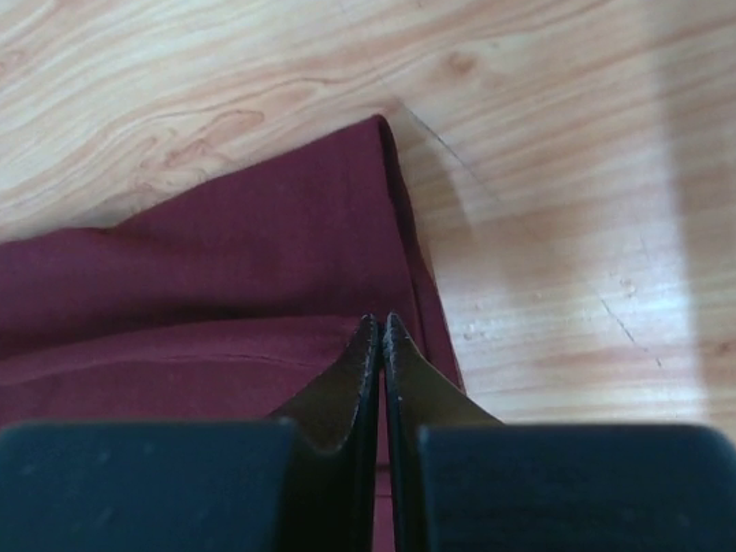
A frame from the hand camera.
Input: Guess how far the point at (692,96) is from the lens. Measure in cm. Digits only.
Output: 15.4
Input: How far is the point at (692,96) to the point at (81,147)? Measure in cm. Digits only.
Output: 24.8
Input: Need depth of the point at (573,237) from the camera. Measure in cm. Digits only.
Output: 17.7
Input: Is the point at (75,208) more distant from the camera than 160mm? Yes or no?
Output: yes
